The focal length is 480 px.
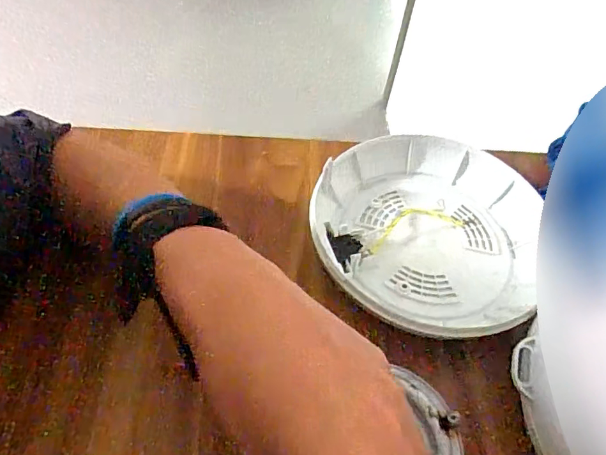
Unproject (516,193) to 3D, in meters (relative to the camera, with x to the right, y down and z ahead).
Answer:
(0.197, -0.032, 0.439)

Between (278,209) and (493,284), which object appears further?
(278,209)

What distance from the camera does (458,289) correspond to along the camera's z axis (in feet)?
1.29

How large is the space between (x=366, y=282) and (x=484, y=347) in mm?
99

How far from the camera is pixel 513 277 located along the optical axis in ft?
1.32

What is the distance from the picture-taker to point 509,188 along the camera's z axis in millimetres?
442

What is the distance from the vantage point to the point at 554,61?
1.864 feet

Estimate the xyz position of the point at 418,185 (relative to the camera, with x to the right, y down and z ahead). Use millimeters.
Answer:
(112, -41, 460)

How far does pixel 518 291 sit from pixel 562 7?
30.2 centimetres

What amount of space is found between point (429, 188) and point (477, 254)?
8.1 cm

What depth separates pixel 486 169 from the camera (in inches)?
17.91

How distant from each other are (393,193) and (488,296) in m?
0.13

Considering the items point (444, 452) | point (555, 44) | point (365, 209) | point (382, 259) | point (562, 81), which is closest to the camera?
point (444, 452)

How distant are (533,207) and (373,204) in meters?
0.14

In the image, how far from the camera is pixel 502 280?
15.75 inches

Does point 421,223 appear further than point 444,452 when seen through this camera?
Yes

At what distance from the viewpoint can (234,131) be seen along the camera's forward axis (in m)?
0.49

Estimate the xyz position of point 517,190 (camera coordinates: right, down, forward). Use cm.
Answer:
(19.8, -3.4, 43.9)

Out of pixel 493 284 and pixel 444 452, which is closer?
pixel 444 452

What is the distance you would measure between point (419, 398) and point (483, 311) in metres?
0.11

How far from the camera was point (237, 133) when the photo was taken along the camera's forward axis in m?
0.49

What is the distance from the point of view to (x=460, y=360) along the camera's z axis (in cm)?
35.4

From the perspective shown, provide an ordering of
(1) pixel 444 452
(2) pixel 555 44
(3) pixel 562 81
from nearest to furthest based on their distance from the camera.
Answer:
(1) pixel 444 452, (2) pixel 555 44, (3) pixel 562 81
